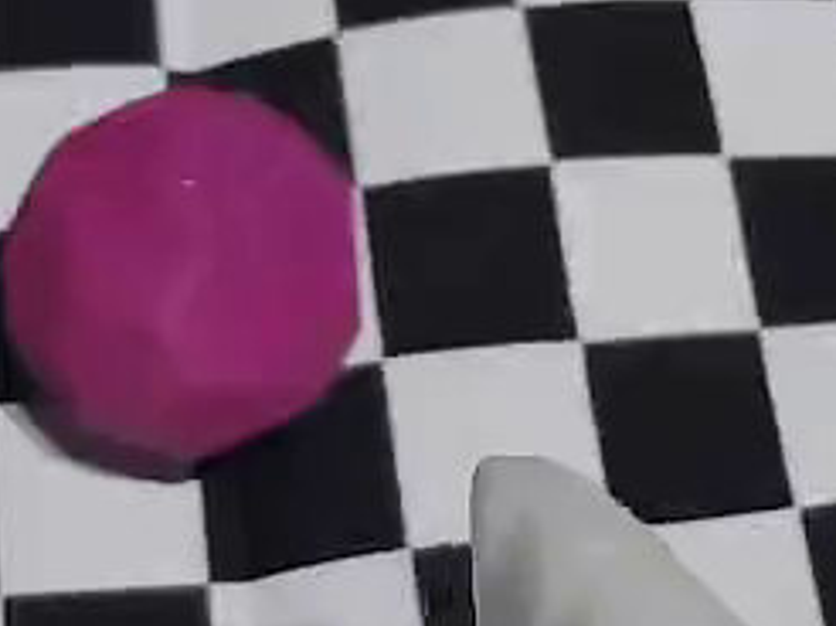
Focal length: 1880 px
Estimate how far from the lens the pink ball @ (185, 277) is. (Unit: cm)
16.0cm.
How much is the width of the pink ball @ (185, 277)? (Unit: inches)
1.4in.
